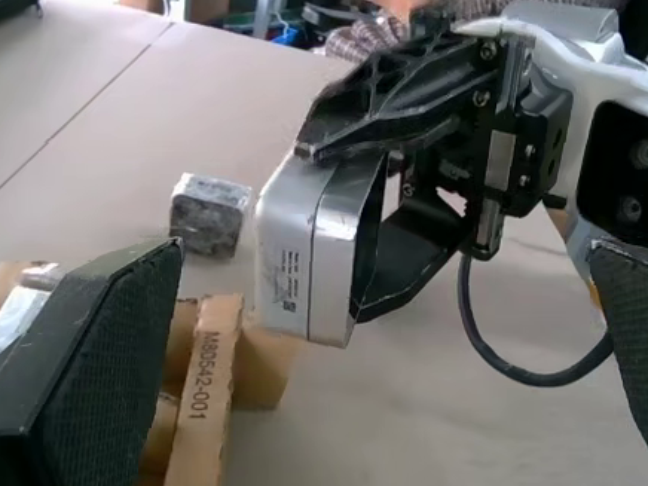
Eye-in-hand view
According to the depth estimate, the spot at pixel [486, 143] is 0.173 metres from the camera.
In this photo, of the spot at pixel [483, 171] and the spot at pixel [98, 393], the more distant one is the spot at pixel [483, 171].
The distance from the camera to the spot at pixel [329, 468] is 0.246 metres.
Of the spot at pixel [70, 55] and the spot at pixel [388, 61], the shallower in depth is the spot at pixel [388, 61].
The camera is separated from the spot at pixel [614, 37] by 0.214 metres.
